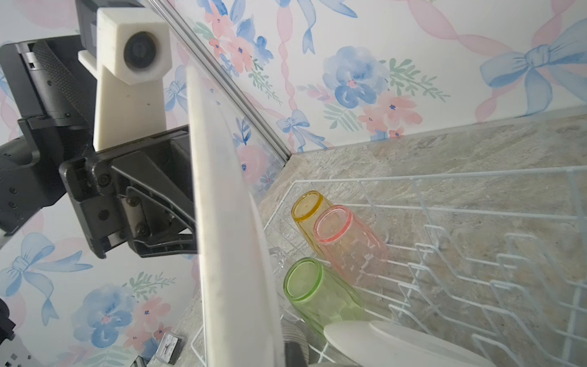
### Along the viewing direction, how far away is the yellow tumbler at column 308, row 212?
48 cm

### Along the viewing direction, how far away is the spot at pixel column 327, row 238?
41 cm

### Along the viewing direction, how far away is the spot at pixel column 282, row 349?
9 cm

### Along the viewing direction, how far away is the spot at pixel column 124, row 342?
73 cm

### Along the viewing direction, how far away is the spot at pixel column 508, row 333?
32 cm

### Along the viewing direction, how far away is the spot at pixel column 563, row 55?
43 cm

